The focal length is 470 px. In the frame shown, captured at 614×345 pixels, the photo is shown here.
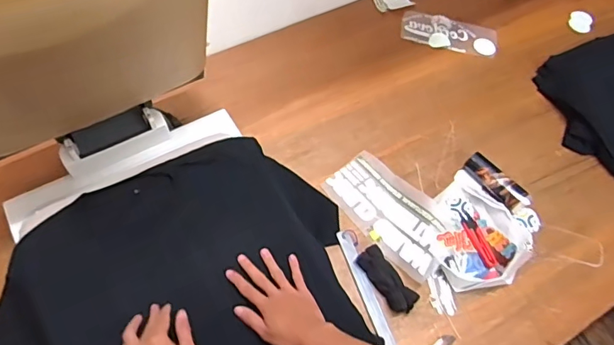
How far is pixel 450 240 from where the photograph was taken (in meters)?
0.877

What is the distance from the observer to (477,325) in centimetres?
83.1

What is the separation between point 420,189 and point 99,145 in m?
0.639

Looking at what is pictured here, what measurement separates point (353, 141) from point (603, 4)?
0.974 metres

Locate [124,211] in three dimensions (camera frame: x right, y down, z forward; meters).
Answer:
(-0.296, 0.063, 0.756)

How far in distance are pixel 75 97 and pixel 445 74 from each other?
0.800 m

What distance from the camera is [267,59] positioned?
111.5 centimetres

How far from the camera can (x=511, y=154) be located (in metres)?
1.049

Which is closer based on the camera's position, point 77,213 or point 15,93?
point 15,93

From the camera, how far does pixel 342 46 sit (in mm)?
1098

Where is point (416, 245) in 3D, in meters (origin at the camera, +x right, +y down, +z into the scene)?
(0.206, 0.138, 0.874)

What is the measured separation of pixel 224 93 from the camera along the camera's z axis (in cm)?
108.1

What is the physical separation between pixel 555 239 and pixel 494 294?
0.177 meters

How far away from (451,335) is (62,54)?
766 millimetres

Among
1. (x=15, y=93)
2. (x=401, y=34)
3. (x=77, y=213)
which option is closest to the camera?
(x=15, y=93)

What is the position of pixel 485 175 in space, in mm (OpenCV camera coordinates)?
(366, 7, 955)

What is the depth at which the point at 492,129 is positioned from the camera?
1.068m

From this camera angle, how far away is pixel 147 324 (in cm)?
66.1

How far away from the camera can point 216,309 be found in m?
0.731

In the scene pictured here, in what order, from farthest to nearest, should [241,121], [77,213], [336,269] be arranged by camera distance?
[241,121] > [336,269] > [77,213]

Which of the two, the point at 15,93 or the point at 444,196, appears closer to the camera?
the point at 15,93

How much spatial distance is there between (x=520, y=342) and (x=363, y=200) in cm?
37.8

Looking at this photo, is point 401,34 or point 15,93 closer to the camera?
point 15,93
